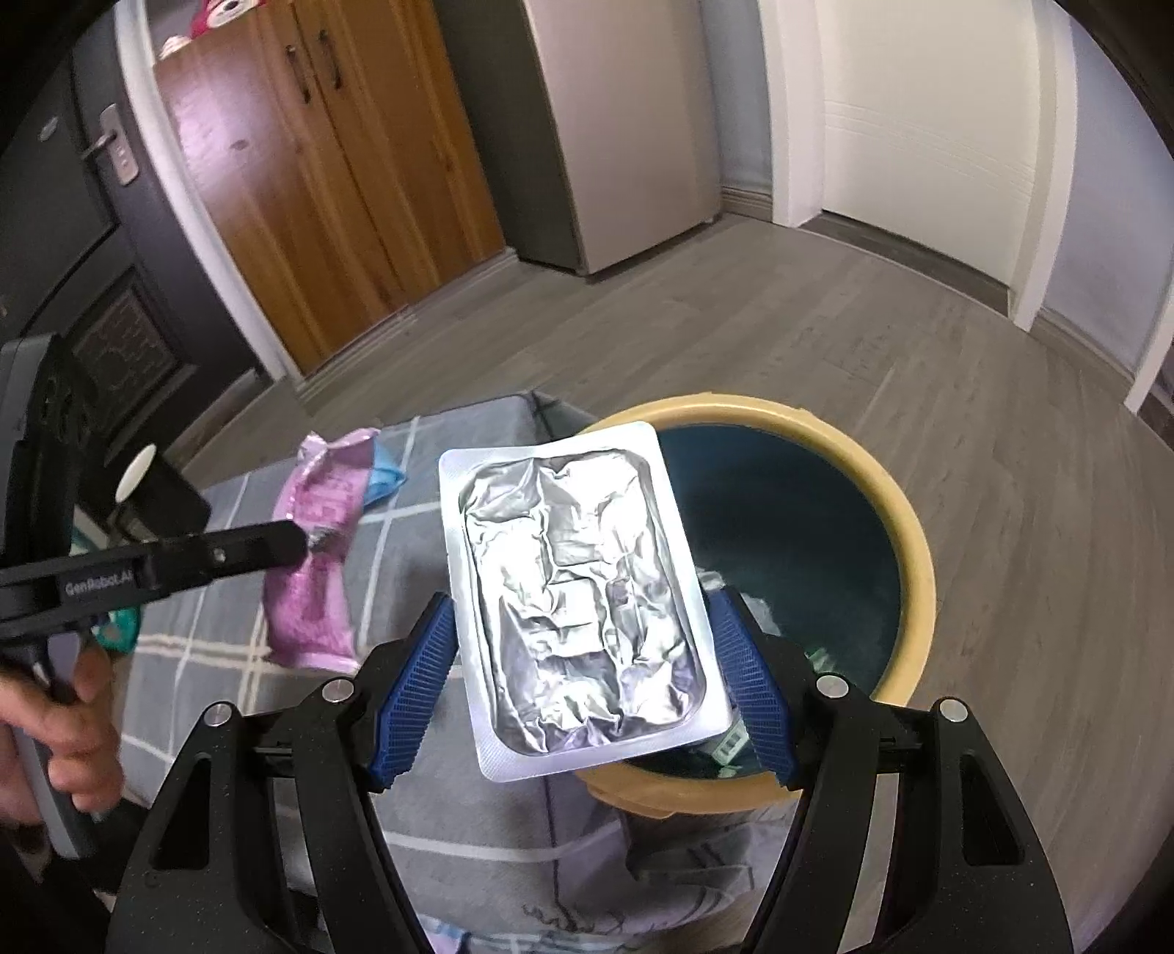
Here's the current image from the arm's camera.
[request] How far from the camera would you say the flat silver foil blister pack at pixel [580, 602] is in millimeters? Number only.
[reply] 114
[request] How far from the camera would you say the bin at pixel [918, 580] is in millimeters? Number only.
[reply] 193
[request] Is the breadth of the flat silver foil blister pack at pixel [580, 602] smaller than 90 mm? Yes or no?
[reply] yes
